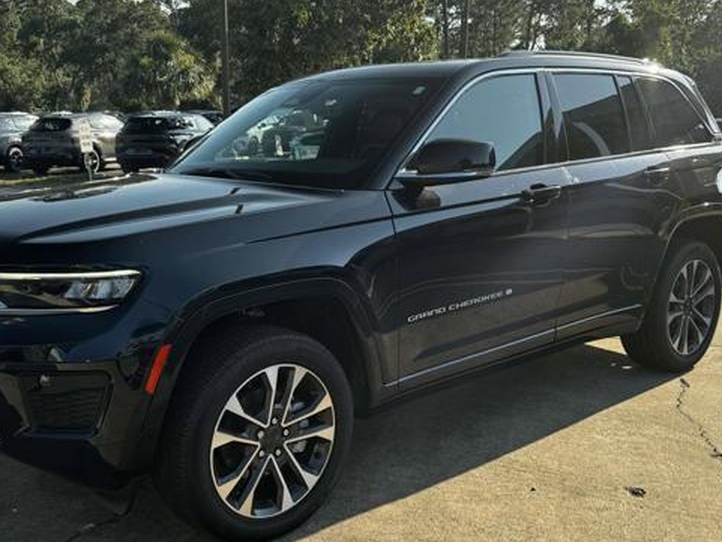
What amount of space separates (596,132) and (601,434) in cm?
156

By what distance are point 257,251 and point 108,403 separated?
720 mm

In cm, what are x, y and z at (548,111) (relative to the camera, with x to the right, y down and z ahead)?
(92, -78, 405)

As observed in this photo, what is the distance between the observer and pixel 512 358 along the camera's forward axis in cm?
392

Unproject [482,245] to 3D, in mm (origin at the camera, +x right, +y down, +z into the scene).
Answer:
(535, -112, 3605)

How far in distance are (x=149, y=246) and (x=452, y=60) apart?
1897 mm

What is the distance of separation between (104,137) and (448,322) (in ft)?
58.0

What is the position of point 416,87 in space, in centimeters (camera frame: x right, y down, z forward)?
(25, -82, 367)

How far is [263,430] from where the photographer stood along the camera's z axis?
295 centimetres

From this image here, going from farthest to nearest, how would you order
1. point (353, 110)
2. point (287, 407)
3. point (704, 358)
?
point (704, 358)
point (353, 110)
point (287, 407)

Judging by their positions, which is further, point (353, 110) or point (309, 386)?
point (353, 110)

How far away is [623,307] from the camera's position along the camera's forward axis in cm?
451

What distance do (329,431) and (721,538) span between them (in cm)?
156

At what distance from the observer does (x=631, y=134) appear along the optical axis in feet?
14.9

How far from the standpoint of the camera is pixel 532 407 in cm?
446

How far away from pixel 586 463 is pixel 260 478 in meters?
1.63

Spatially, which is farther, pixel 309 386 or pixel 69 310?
pixel 309 386

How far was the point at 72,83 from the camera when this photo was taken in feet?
168

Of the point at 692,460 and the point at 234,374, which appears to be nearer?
the point at 234,374

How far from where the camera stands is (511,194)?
147 inches

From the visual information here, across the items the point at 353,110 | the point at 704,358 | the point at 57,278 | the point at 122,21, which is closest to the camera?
the point at 57,278

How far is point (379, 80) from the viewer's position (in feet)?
12.8

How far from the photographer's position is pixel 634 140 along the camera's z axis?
4.55 meters
